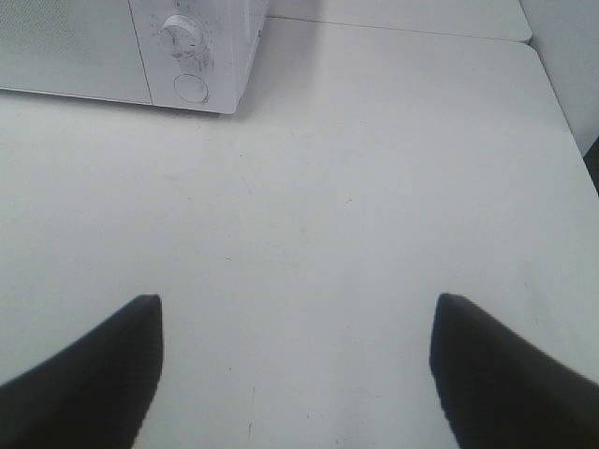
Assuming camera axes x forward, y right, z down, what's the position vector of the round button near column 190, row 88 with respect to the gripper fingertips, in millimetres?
(375, -115, -156)
